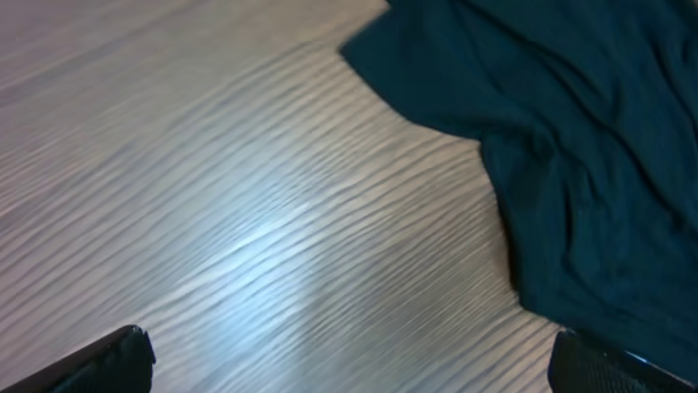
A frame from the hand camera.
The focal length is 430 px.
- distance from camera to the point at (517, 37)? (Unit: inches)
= 14.4
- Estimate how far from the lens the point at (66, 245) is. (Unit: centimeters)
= 33.6
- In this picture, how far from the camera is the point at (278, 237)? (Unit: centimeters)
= 34.6
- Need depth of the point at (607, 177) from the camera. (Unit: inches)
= 13.7
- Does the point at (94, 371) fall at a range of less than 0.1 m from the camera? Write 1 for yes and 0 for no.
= 1
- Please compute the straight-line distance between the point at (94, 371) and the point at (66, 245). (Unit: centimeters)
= 31.5
